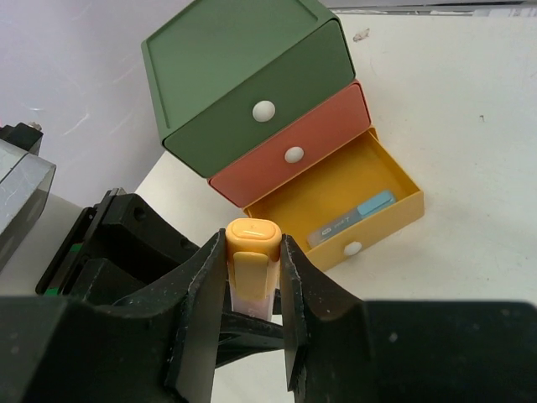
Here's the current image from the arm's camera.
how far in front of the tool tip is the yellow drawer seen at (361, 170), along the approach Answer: ~23.4 centimetres
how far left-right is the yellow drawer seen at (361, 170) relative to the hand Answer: Right 12.8 centimetres
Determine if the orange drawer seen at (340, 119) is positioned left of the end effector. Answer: No
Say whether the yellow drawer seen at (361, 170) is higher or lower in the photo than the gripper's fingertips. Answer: Higher
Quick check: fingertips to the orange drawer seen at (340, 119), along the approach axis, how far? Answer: ~21.1 centimetres
